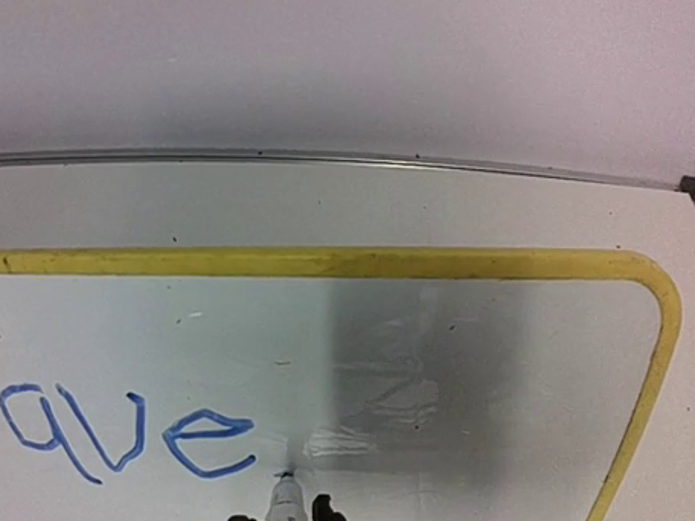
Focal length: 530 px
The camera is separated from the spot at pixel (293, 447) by 13.9 cm.
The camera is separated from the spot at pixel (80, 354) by 12.9 cm.
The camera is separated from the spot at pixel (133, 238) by 42.1 cm.
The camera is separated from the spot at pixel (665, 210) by 43.0 cm.
